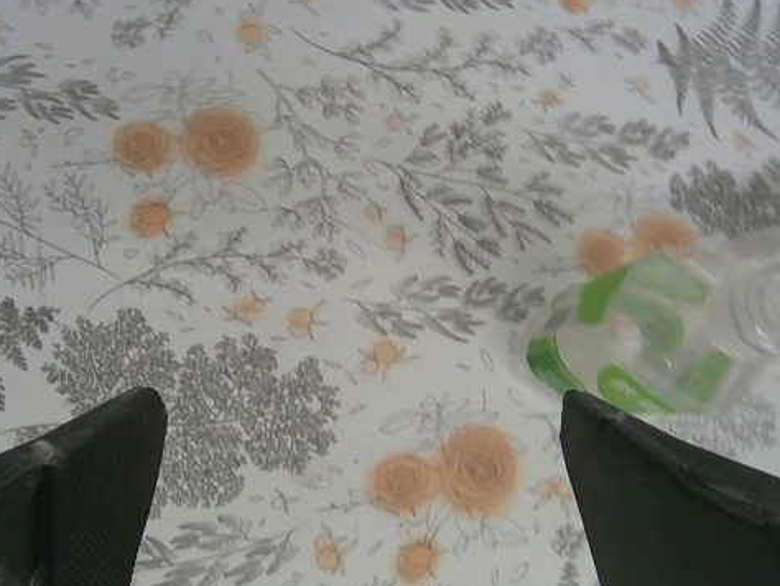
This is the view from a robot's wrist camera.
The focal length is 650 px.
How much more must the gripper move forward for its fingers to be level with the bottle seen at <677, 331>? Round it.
Around 3 inches forward.

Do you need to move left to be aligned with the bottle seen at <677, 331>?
No.

